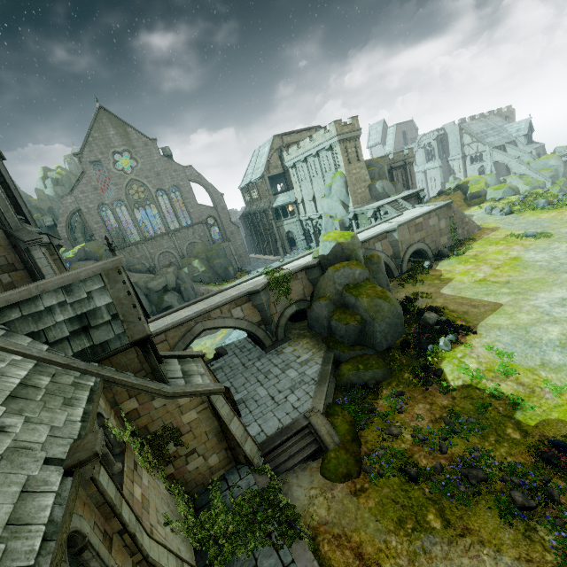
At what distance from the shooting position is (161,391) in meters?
10.9

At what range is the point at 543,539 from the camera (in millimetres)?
8547

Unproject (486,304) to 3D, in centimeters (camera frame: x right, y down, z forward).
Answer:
(1348, 138, 1880)

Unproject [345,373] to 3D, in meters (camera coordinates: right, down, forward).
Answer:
(3.81, 5.57, 17.56)

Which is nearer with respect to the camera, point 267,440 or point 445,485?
point 445,485

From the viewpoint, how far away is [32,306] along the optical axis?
34.3 feet

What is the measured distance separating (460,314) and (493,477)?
1036 centimetres

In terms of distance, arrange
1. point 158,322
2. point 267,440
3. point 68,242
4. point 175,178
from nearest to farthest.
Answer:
point 267,440 < point 158,322 < point 68,242 < point 175,178

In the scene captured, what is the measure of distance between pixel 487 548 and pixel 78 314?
15.8 metres

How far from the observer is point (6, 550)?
4.09 meters

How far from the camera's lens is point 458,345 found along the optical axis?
1600 cm

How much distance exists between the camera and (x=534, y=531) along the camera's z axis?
879 centimetres

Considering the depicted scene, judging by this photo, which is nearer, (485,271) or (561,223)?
(485,271)

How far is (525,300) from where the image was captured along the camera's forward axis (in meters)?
17.9

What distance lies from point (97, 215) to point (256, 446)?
147ft

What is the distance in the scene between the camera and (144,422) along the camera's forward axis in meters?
10.9

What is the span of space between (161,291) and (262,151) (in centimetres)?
3277

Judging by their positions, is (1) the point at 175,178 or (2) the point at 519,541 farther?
(1) the point at 175,178

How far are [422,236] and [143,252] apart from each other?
1633 inches

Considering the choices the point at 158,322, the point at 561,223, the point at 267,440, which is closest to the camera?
the point at 267,440

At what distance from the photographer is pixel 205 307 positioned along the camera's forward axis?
20031mm

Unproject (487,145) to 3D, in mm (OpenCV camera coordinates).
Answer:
(42971, -28989, 59656)

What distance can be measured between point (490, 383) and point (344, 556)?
9895mm
